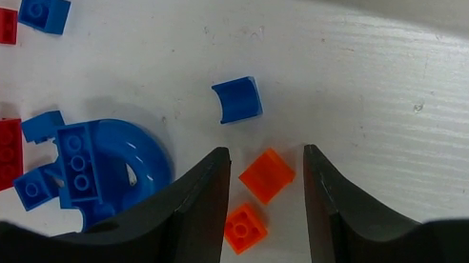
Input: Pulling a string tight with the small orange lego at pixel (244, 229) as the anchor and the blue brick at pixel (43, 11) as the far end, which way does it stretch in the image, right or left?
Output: left
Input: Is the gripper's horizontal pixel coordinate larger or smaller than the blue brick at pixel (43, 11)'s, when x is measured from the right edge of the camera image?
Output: smaller
